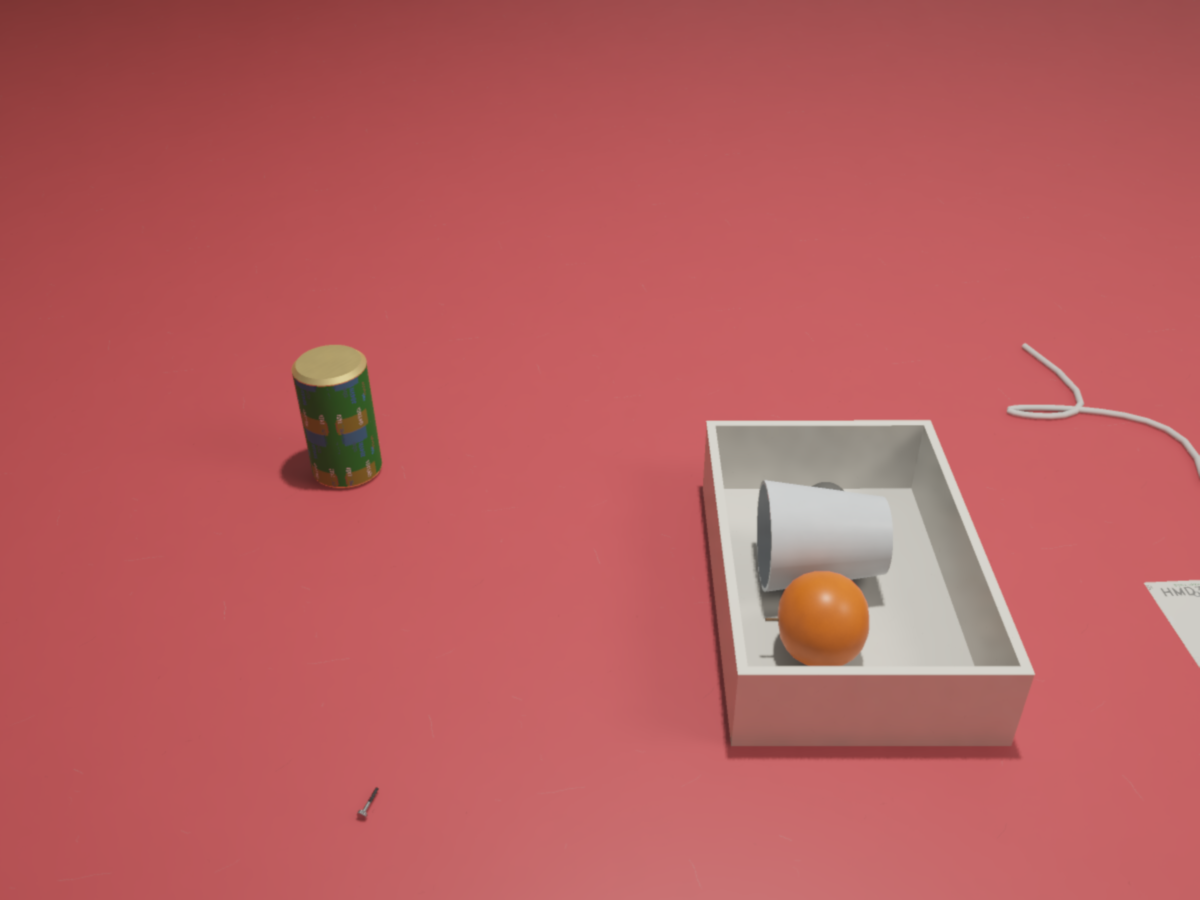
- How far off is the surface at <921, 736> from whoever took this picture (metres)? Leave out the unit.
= 0.780
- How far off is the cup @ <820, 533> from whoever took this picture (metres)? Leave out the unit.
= 0.858
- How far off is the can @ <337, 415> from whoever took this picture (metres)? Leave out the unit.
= 0.978
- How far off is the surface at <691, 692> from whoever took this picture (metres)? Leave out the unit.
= 0.828
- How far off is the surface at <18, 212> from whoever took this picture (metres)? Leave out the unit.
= 1.542
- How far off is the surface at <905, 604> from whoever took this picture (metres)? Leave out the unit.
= 0.897
